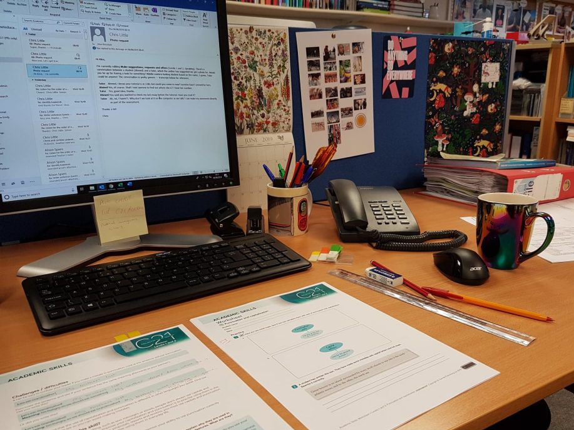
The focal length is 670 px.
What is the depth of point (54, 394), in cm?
65.4
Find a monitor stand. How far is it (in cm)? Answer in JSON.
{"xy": [109, 247], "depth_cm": 96.9}
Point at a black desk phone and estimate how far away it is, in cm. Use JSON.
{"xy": [381, 218], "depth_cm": 108.8}
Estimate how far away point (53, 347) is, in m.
0.72
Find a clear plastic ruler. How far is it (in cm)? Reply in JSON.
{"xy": [436, 307], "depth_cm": 81.6}
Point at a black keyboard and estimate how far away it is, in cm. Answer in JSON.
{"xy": [153, 282], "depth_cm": 83.8}
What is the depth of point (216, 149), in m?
1.03
